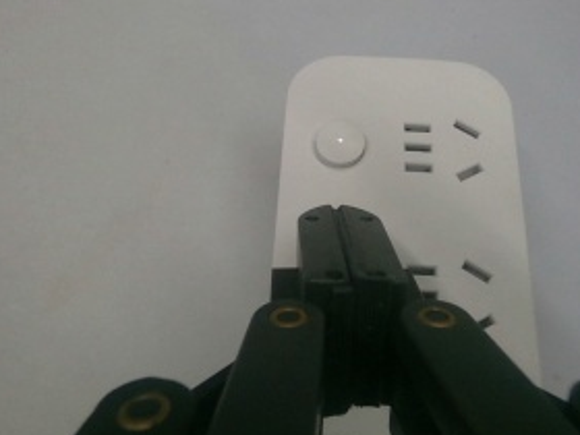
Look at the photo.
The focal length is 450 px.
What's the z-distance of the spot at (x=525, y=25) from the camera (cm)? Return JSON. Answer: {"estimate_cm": 18.3}
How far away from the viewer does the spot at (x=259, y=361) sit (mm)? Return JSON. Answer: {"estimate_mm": 61}
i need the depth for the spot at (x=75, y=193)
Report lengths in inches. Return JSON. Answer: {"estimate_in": 6.2}
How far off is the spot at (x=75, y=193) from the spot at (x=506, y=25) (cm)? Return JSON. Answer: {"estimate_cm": 18.0}
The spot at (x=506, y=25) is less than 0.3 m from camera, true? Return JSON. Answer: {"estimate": true}
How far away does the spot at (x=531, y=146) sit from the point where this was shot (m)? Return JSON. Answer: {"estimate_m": 0.165}
